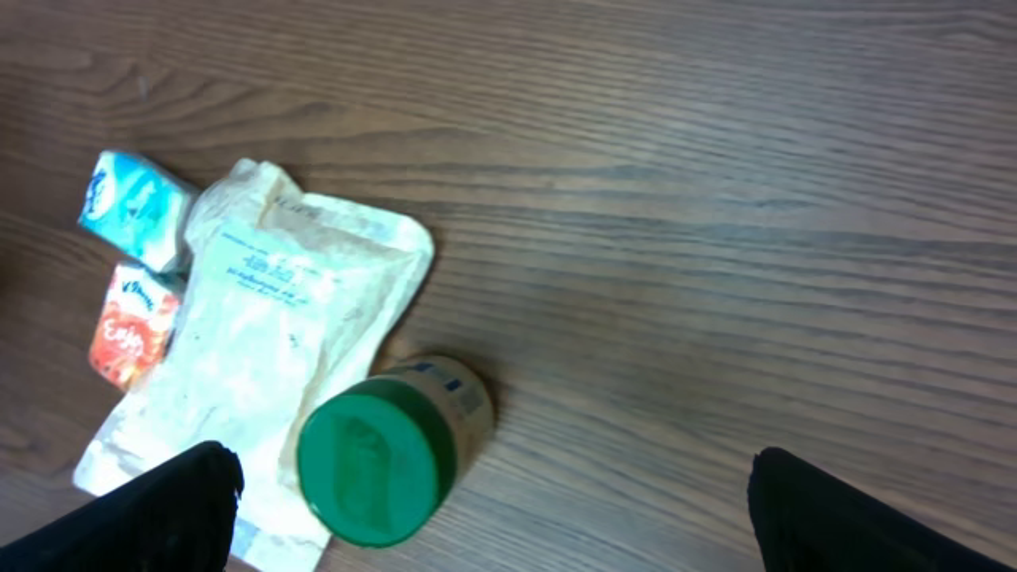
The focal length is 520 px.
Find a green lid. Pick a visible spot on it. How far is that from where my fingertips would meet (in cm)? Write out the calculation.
Where the fingertips would meet: pixel (502, 473), depth ~ 9.5 cm
Green lid: pixel (375, 450), depth ~ 20.7 cm
Ahead = object depth - fingertip depth = 20.7 - 9.5 = 11.2 cm
Right of the fingertips ~ -5.1 cm
Down from the fingertips ~ 3.2 cm
Straight-line distance = sqrt(ahead**2 + right**2 + down**2) = sqrt(11.2**2 + (-5.1)**2 + 3.2**2) = 12.7 cm
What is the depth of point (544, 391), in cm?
27.4
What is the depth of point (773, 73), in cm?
23.7
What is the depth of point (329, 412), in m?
0.212
